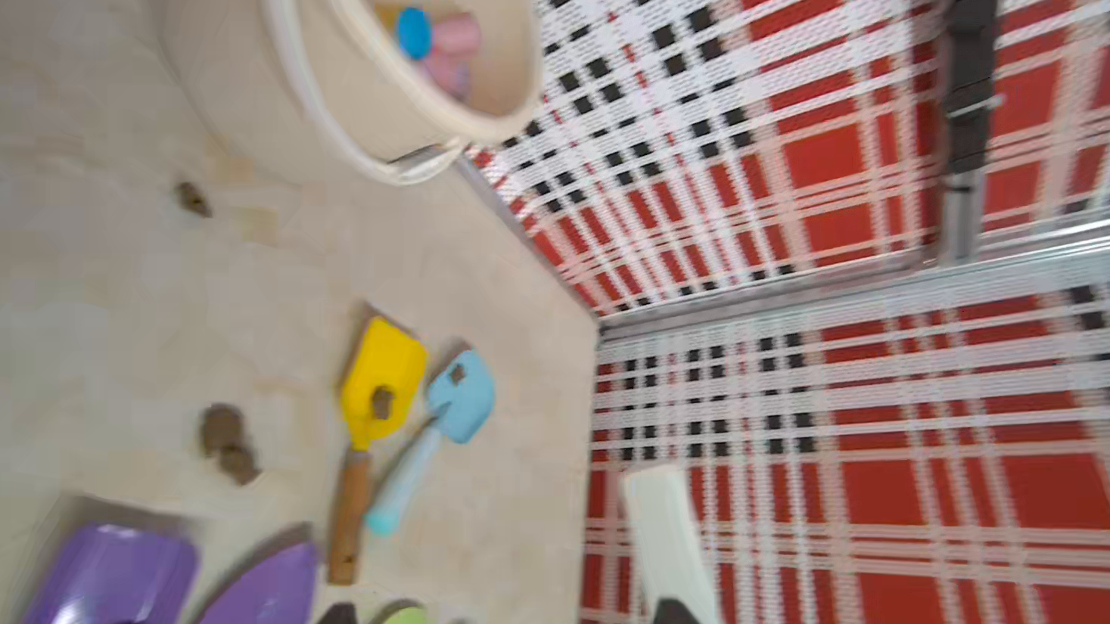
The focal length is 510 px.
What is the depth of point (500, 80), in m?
0.38
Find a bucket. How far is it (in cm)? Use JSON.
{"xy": [240, 48], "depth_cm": 28.2}
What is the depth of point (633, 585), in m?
0.69
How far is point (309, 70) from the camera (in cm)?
25.2
